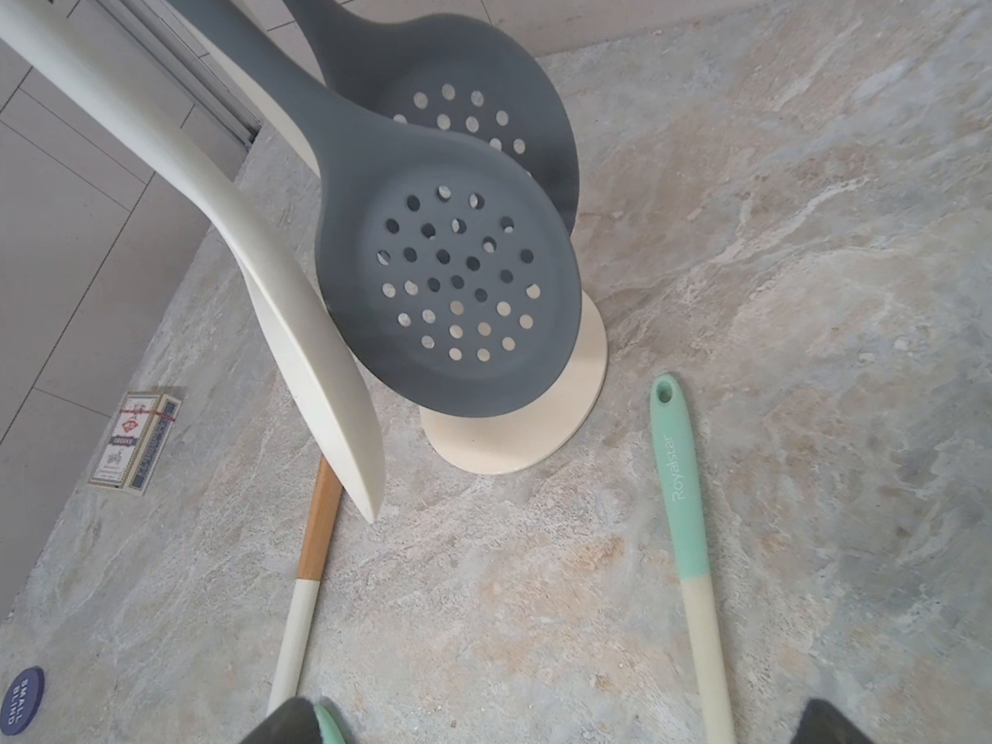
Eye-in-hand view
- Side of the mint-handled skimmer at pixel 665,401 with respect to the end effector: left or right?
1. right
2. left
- 1
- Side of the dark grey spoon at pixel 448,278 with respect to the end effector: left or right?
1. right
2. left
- 2
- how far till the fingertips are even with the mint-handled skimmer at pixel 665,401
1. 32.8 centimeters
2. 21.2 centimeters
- 2
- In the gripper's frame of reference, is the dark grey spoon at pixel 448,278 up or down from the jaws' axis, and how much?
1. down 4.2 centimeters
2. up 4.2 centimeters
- 2
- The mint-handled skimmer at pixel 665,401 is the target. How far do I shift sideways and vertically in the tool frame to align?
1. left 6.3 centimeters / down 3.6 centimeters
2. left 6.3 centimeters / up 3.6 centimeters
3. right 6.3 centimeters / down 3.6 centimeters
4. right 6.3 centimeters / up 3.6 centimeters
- 3
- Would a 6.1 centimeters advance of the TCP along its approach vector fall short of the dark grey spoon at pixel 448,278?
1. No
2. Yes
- 2
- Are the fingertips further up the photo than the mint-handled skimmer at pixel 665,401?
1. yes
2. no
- 2
